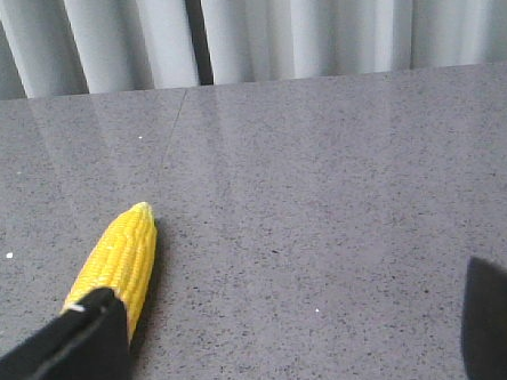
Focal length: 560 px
### Is the corn sitting left or right of the fingertips?
left

